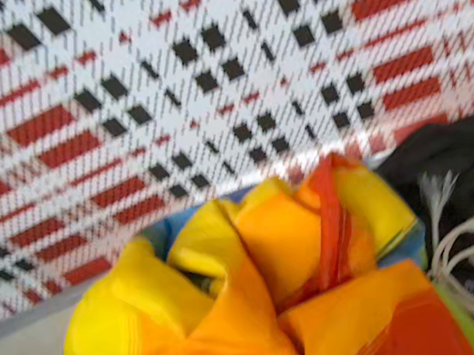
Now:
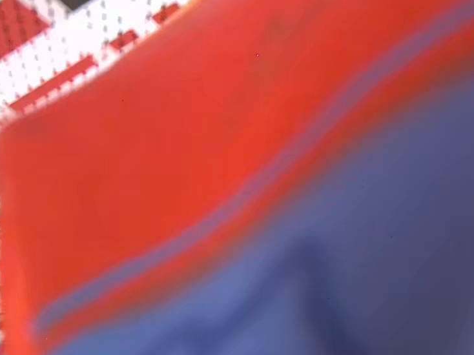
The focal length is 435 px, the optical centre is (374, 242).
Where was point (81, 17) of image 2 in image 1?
[32, 55]
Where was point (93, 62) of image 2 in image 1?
[37, 85]
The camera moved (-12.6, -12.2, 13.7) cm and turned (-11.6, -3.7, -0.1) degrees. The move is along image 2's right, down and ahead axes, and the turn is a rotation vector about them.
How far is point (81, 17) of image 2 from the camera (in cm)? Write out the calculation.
Match in image 1: (32, 55)
Lens distortion: small, but non-square pixels can throw off triangulation
Estimated depth ≈ 23.3 cm
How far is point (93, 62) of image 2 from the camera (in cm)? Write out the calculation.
Match in image 1: (37, 85)
Lens distortion: small, but non-square pixels can throw off triangulation
Estimated depth ≈ 25.5 cm
